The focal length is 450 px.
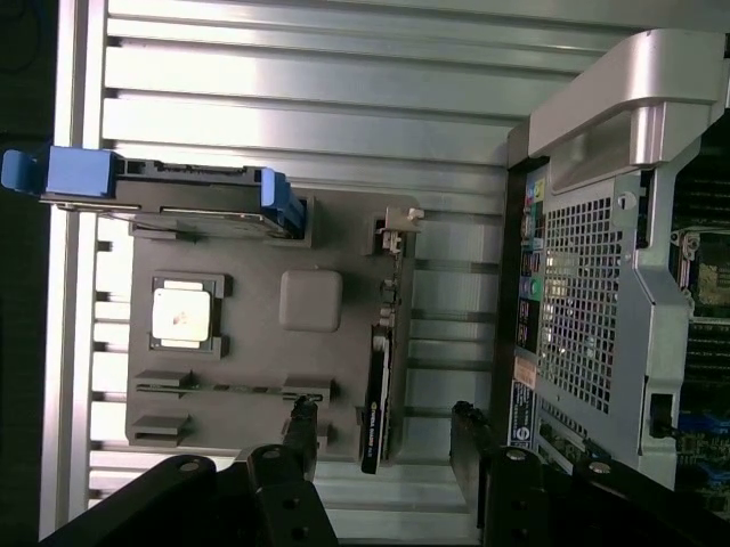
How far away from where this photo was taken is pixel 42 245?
1212mm

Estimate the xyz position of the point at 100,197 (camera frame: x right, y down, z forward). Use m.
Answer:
(-0.116, -0.036, 0.196)

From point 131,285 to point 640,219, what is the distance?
1.114 feet

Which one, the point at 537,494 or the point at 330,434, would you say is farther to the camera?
the point at 330,434

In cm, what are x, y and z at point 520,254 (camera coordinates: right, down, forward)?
(12.0, -1.9, 34.4)

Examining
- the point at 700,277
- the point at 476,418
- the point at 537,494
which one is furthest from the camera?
the point at 700,277

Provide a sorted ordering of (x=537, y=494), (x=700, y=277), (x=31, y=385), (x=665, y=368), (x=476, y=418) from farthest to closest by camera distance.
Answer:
(x=31, y=385)
(x=700, y=277)
(x=665, y=368)
(x=476, y=418)
(x=537, y=494)

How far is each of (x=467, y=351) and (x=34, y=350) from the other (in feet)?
4.299

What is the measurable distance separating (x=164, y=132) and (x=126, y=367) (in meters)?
0.189

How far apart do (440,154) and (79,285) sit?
1.001ft

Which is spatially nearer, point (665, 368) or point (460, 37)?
point (665, 368)

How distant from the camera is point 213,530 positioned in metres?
0.094

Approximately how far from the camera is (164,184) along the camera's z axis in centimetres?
19.9

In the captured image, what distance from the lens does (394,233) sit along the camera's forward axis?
0.274 metres

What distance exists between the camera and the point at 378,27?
1.162 feet

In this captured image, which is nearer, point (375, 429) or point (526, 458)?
point (526, 458)

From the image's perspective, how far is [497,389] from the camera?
34.9 centimetres

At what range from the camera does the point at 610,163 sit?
0.233 meters

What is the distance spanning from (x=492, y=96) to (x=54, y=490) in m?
0.473

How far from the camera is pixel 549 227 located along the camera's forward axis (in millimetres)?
303

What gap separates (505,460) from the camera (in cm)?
9.8

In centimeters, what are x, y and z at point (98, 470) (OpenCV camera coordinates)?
(-21.4, 15.5, 35.9)

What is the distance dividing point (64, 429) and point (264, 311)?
18.9 centimetres
